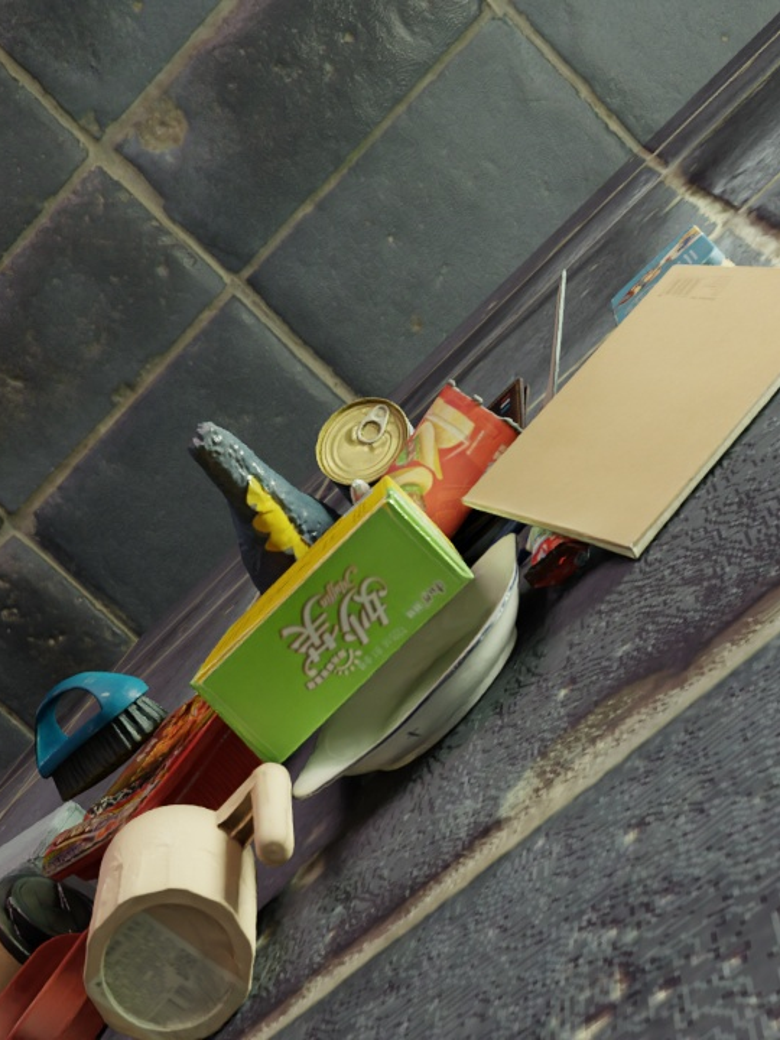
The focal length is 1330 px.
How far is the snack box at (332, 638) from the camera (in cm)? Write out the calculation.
Edge pixels: (225, 721), (432, 522)
True size across the view ≈ 17.8 cm
Apparent size = √((432 − 225)² + (721 − 522)²) = 287 px
Distance from the camera = focal length × true size ÷ apparent size = 1330 × 17.8 ÷ 287 = 82.5 cm
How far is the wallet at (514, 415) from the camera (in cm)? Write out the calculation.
Edge pixels: (517, 377), (473, 560)
True size across the view ≈ 14.3 cm
Apparent size = √((517 − 473)² + (560 − 377)²) = 188 px
Distance from the camera = focal length × true size ÷ apparent size = 1330 × 14.3 ÷ 188 = 101.2 cm
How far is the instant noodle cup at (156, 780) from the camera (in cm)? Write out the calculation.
Edge pixels: (47, 876), (213, 709)
True size across the view ≈ 16.9 cm
Apparent size = √((213 − 47)² + (876 − 709)²) = 235 px
Distance from the camera = focal length × true size ÷ apparent size = 1330 × 16.9 ÷ 235 = 95.6 cm
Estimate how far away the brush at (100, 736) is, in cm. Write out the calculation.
Edge pixels: (38, 773), (145, 682)
True size across the view ≈ 9.9 cm
Apparent size = √((145 − 38)² + (773 − 682)²) = 140 px
Distance from the camera = focal length × true size ÷ apparent size = 1330 × 9.9 ÷ 140 = 94.0 cm
